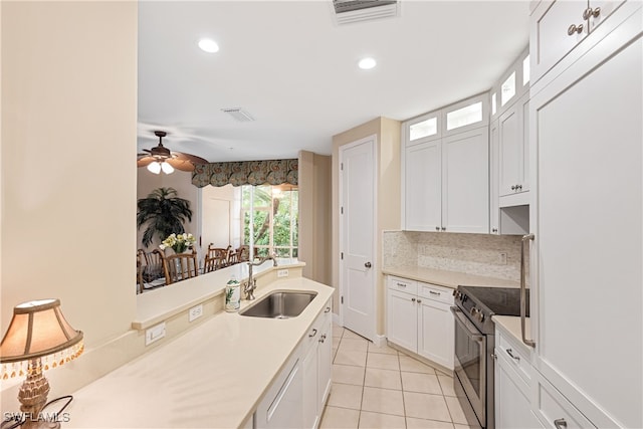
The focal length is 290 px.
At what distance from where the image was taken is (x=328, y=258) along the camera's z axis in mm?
5176

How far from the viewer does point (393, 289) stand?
3176 millimetres

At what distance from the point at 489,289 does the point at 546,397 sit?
3.97 ft

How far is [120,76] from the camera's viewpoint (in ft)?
3.86

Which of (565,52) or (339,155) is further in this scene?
(339,155)

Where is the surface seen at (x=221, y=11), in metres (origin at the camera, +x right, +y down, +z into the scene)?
(-0.57, -1.15, 1.62)

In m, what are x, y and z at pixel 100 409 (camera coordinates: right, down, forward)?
(-0.69, 0.61, 0.89)

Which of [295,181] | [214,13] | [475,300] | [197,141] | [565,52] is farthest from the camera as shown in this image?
[295,181]

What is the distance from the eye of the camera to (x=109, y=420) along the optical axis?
838mm

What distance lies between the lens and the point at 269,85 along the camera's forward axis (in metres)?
2.55

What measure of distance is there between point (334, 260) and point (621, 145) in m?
3.43

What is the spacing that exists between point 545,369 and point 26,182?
1.95 metres

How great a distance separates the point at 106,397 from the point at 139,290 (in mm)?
2845

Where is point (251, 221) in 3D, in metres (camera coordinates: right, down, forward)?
(-1.58, 0.16, 6.46)

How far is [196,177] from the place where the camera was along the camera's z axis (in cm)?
595

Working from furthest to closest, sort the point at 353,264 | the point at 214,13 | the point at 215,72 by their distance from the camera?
the point at 353,264
the point at 215,72
the point at 214,13

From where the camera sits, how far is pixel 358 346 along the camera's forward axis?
3.30 m

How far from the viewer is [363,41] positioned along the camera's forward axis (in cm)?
188

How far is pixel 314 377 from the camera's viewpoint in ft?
5.99

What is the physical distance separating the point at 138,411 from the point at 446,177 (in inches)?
114

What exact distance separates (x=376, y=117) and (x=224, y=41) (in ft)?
6.21

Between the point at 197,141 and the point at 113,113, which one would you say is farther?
the point at 197,141

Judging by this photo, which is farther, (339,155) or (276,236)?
(276,236)
